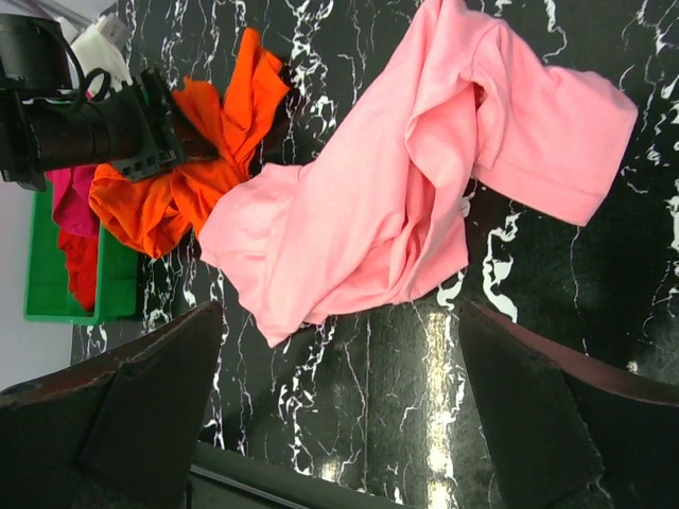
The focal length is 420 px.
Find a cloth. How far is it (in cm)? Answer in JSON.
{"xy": [150, 212], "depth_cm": 51.8}
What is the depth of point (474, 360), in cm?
13.4
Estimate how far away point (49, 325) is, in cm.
72.0
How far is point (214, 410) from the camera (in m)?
0.49
